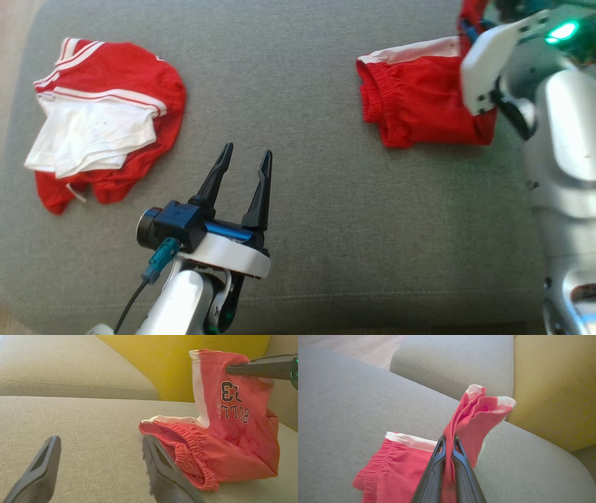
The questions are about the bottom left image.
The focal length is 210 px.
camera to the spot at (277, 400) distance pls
The camera is 83 cm from the spot at (277, 400).

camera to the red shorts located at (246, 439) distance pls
The camera is 32 cm from the red shorts located at (246, 439).

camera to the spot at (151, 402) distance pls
The camera is 52 cm from the spot at (151, 402).

